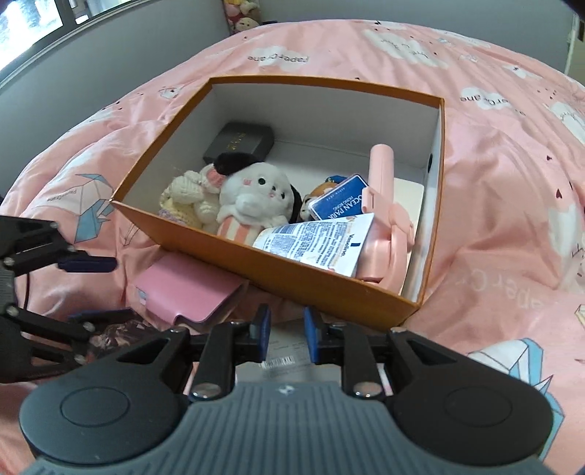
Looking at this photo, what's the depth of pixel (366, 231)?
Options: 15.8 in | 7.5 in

7.5 in

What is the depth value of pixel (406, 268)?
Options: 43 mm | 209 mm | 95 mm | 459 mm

209 mm

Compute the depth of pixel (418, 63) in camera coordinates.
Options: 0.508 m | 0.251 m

0.508 m

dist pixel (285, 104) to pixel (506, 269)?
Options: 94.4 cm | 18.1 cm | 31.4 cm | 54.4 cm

31.4 cm

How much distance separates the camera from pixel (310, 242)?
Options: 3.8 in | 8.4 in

8.4 in

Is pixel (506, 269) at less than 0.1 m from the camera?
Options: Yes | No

No

